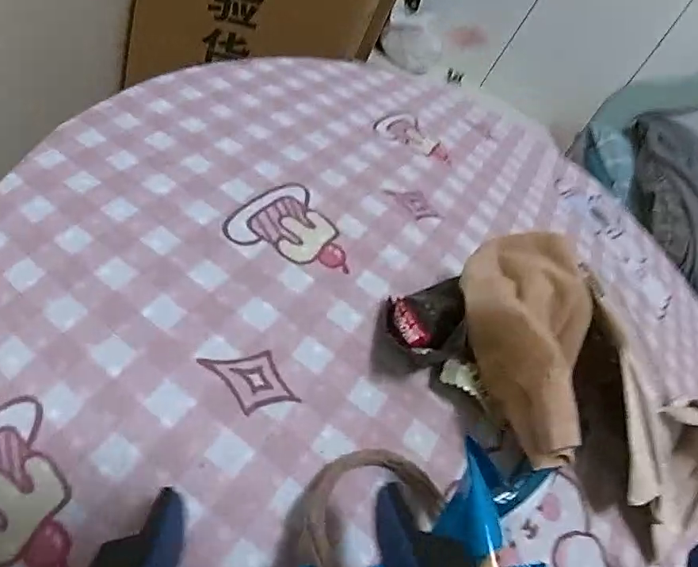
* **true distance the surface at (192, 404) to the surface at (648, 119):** 1.69 metres.
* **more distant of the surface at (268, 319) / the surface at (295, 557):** The surface at (268, 319).
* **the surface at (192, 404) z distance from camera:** 0.14 metres.
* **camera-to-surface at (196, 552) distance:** 0.11 metres.
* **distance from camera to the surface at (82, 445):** 0.12 metres.
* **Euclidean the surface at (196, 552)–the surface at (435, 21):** 1.50 metres.
